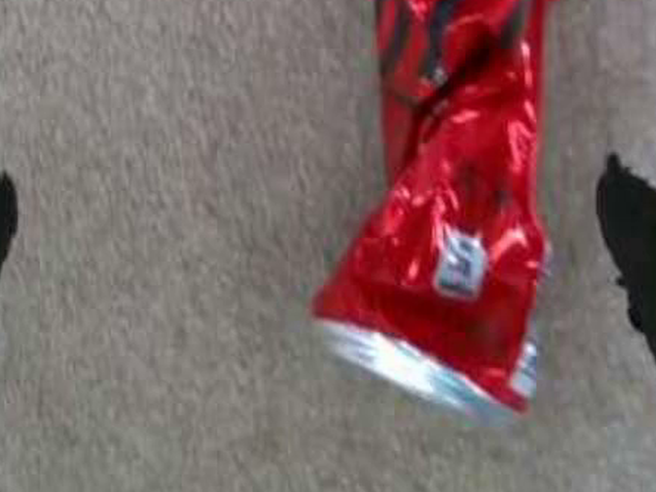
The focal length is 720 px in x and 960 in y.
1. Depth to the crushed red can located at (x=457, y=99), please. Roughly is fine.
Maybe 17 cm.
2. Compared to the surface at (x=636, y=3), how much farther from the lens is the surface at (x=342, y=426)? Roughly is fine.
The surface at (x=342, y=426) is 3 cm farther back.
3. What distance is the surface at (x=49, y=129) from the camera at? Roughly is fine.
Looks like 23 cm.
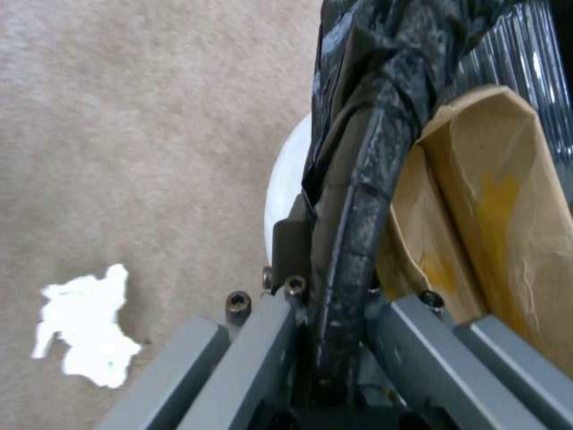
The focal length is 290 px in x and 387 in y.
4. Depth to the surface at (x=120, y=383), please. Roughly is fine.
Maybe 33 cm.
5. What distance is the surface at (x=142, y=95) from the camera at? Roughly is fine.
Looks like 40 cm.
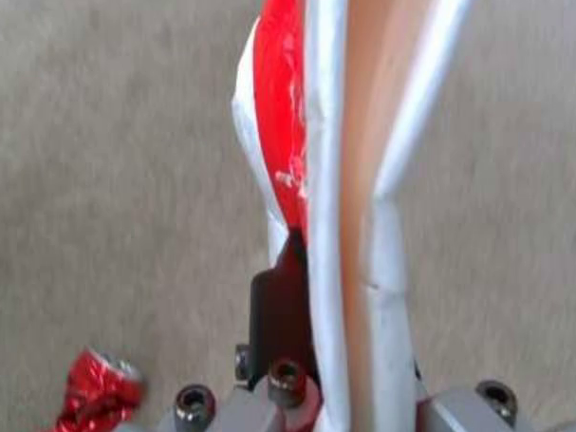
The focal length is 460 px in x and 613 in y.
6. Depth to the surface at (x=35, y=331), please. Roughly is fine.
Maybe 45 cm.
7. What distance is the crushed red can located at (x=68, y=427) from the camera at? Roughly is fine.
Looks like 38 cm.
